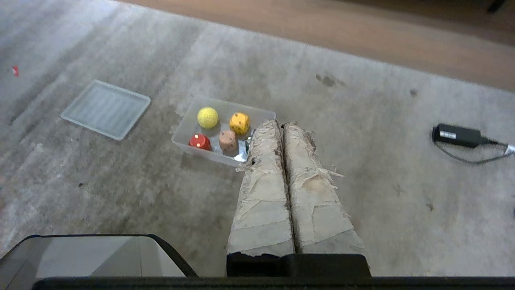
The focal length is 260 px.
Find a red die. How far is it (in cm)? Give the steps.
Position in the image: (199, 141)
Endpoints: (190, 138), (210, 143)
Size in pixels = sqrt((210 - 190)^2 + (143 - 138)^2) = 21 px
Actual size ≈ 6.0 cm
Distance from the camera = focal length * actual size / size in pixels = 260 * 6.0 / 21 = 74.3 cm
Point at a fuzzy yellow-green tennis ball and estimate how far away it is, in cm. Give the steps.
Position in the image: (208, 115)
Endpoints: (208, 106), (208, 128)
Size in pixels = 128 - 106 = 22 px
Actual size ≈ 6.8 cm
Distance from the camera = focal length * actual size / size in pixels = 260 * 6.8 / 22 = 80.4 cm
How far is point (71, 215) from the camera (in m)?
0.737
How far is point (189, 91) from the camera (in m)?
0.924
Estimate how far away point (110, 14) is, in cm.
118.2
